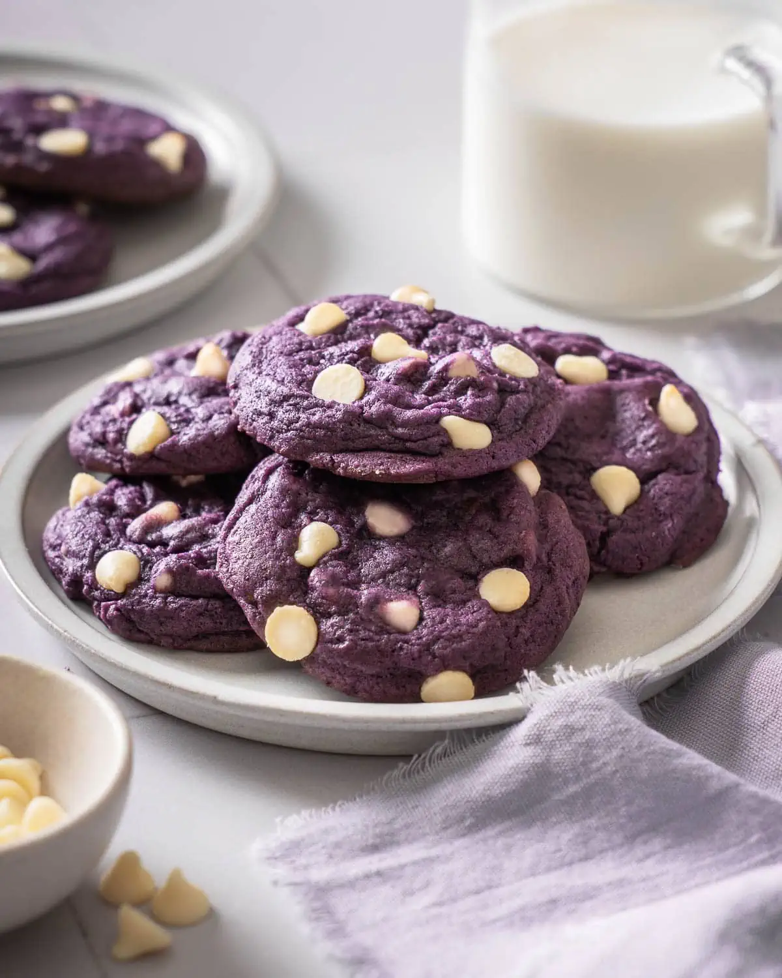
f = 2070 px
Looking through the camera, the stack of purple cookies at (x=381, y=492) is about 0.466 m away.
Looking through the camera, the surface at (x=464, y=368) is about 0.465 m away.
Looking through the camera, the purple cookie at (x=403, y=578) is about 0.455 m away.
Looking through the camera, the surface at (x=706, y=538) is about 0.503 m away.
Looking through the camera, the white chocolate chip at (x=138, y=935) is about 0.410 m away.
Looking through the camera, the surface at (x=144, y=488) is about 0.494 m away.
